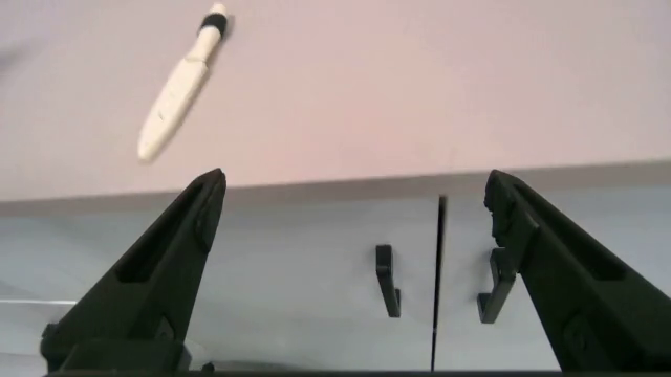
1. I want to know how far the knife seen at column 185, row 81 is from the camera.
0.262m.
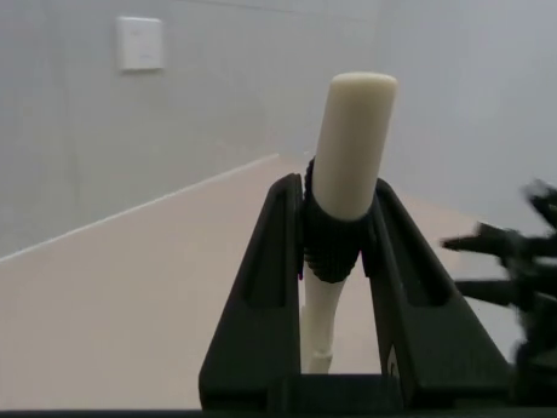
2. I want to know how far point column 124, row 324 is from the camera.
0.572m.
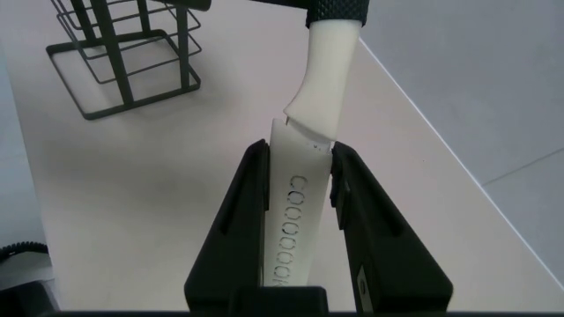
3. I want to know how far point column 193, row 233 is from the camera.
0.300m.
